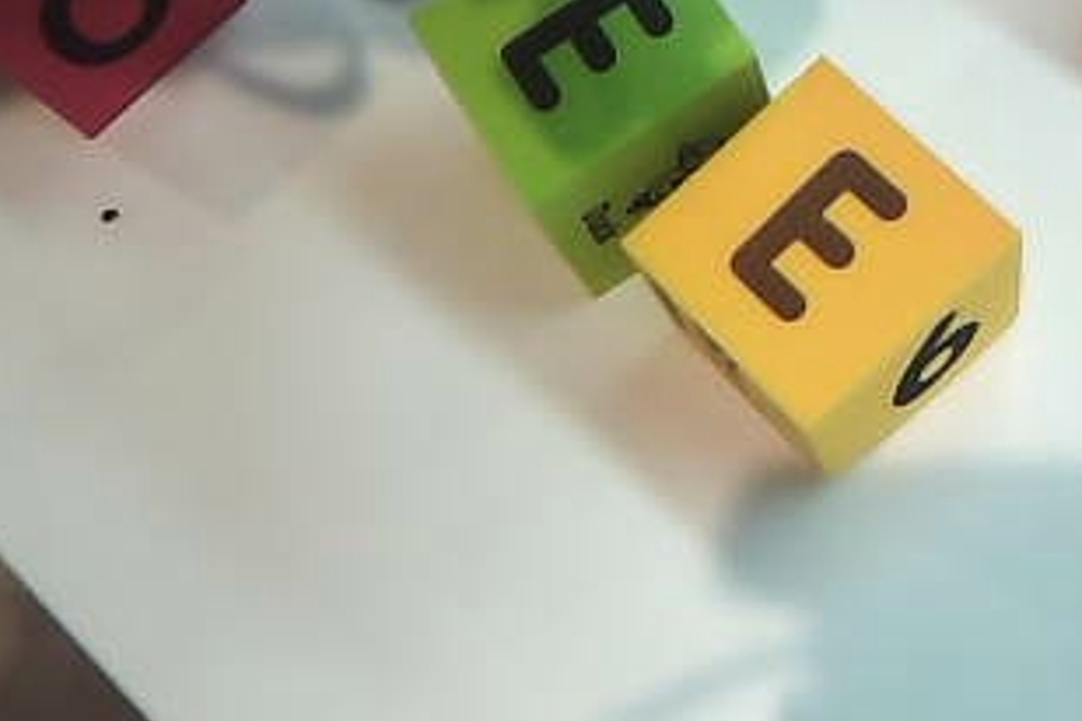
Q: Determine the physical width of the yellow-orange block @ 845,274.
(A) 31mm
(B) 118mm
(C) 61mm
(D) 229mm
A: (C)
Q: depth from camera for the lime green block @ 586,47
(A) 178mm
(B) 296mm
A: (B)
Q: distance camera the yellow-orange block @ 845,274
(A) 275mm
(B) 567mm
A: (A)
